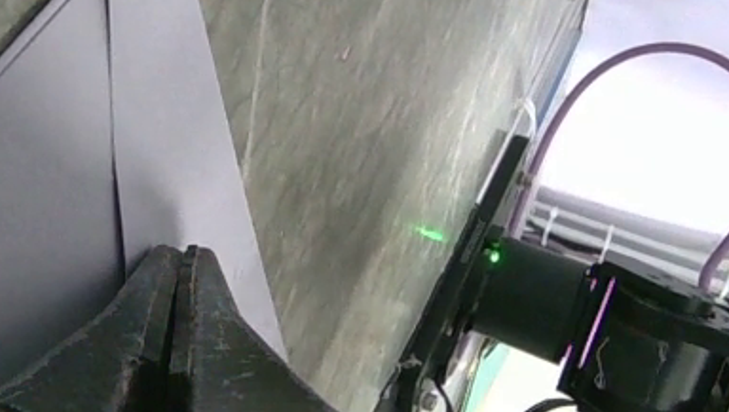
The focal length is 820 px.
depth at the spot at pixel x=264, y=287 (inches)	8.1
the spot at pixel x=223, y=202 rearward offset from the spot at pixel x=145, y=230 (inches)	1.1
camera depth of the spot at pixel x=173, y=346 (inches)	3.8
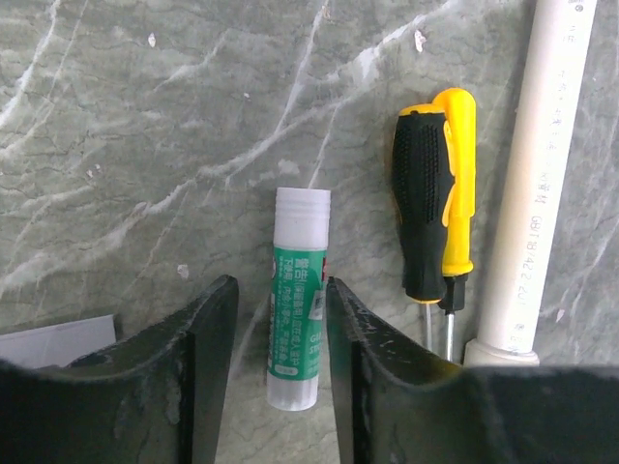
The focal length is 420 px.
depth at the spot at pixel x=160, y=416 (inches)	2.6
the spot at pixel x=334, y=127 rearward offset from the spot at pixel x=113, y=167 (inches)	1.5
camera depth of the spot at pixel x=79, y=81 (inches)	4.8
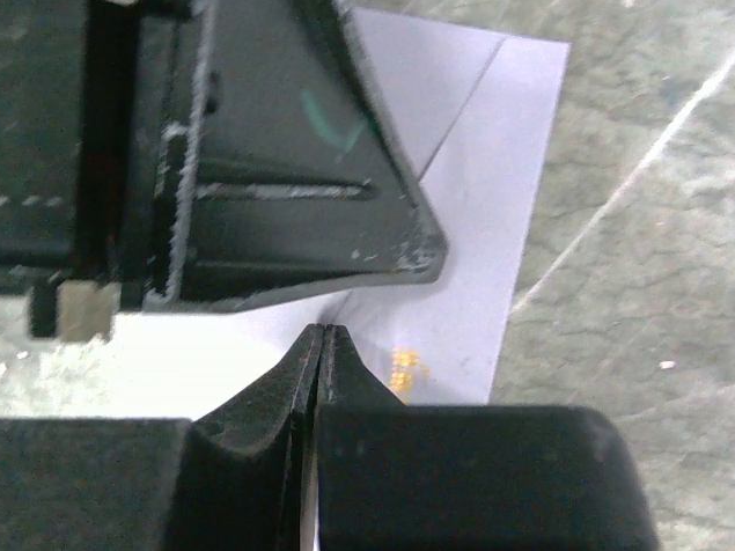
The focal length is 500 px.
depth at the spot at pixel x=684, y=107 (inches)	5.7
camera depth of the spot at pixel x=263, y=387 (inches)	3.8
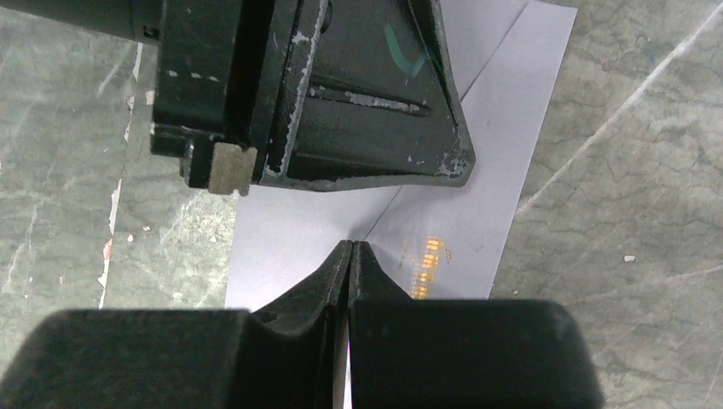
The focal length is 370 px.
depth at the spot at pixel x=602, y=122 (inches)	5.5
camera depth of the spot at pixel x=455, y=274 (inches)	6.1
